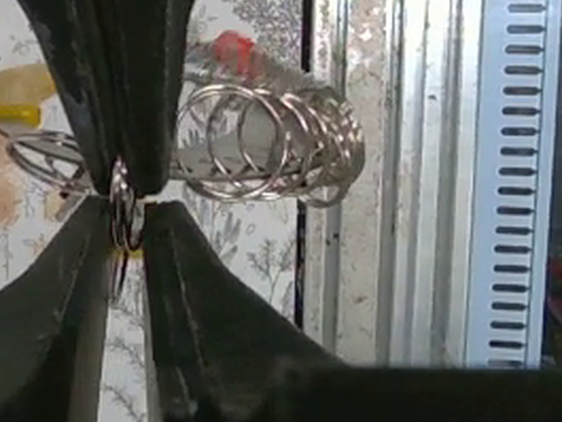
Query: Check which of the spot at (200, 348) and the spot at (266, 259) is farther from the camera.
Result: The spot at (266, 259)
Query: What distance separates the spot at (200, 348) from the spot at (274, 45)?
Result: 0.391 metres
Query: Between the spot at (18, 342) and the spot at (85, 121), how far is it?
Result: 0.051 metres
